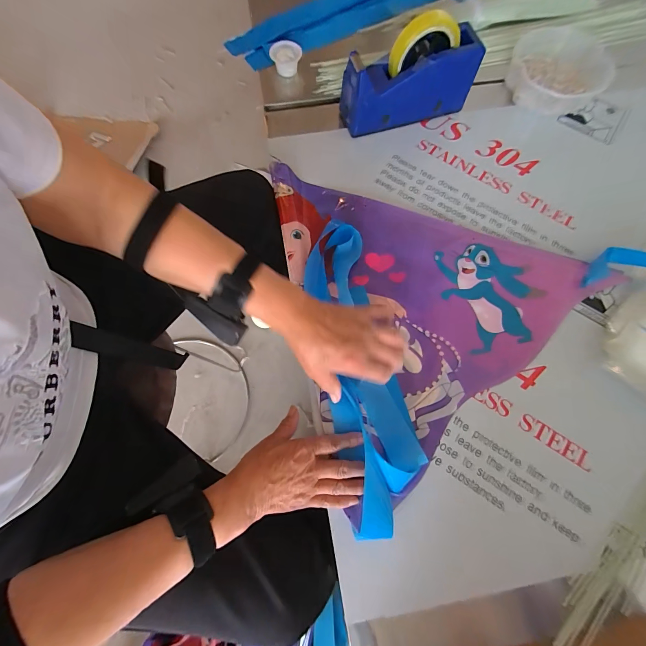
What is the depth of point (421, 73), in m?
0.433
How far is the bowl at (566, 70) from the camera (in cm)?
51.8
